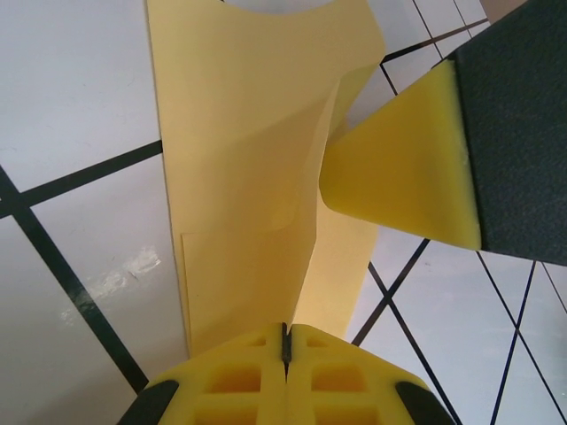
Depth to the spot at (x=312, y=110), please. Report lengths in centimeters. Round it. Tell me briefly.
I'd estimate 16 cm.
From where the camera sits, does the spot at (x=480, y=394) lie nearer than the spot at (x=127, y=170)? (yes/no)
No
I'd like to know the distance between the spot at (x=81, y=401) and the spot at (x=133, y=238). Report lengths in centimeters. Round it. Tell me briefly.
About 4 cm, straight-line.
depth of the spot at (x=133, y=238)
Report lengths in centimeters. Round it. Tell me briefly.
I'd say 10 cm.
